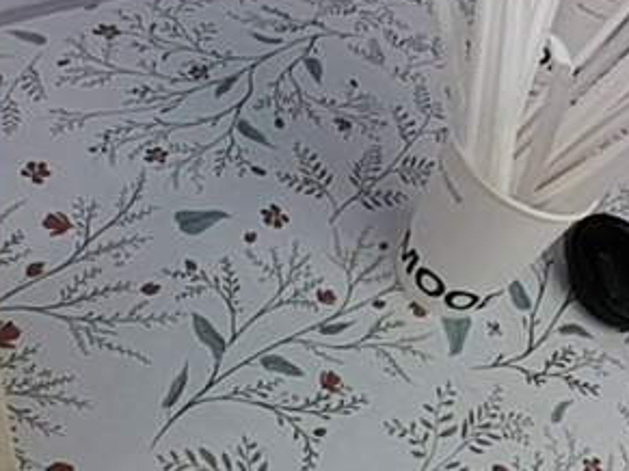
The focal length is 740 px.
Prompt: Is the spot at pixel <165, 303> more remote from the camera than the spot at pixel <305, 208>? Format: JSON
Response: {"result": false}

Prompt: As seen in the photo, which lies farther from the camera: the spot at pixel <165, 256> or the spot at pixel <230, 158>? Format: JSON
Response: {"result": "spot at pixel <230, 158>"}

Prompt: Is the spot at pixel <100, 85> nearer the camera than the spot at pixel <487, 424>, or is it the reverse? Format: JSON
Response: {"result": "spot at pixel <487, 424>"}

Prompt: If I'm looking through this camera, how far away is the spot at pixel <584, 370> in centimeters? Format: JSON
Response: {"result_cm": 43.0}

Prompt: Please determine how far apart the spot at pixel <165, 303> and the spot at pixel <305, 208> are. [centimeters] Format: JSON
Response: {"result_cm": 11.4}

